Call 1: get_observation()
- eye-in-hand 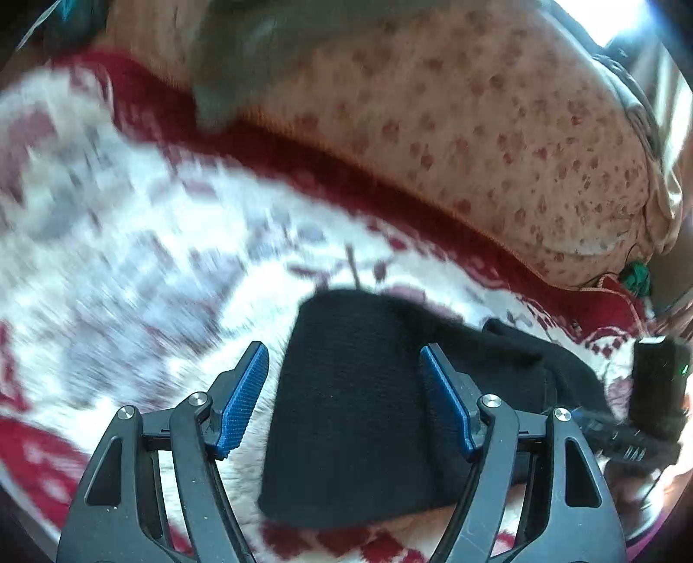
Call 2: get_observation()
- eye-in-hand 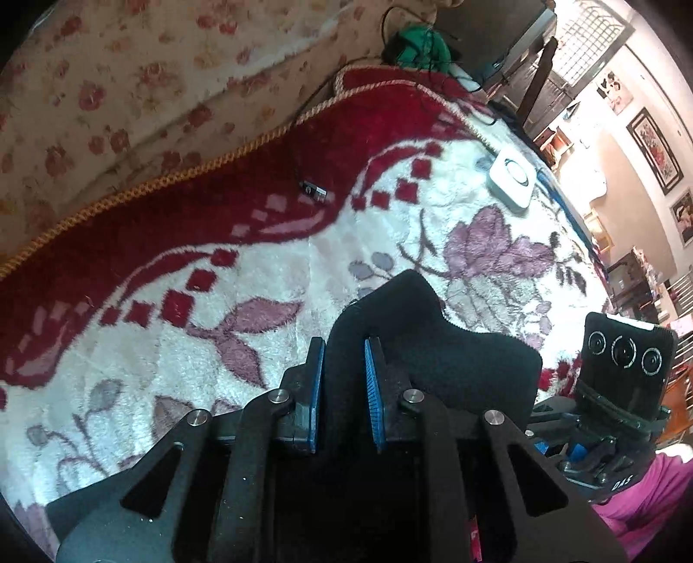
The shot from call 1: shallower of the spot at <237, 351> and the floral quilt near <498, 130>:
spot at <237, 351>
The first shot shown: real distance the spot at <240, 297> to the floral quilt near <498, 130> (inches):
17
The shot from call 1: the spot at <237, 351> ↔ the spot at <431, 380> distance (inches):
4
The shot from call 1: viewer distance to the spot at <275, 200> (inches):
10
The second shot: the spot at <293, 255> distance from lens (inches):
9
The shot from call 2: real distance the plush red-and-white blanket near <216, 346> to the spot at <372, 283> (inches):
6
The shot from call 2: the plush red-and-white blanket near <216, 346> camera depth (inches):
6
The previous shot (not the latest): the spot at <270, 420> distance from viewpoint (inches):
5
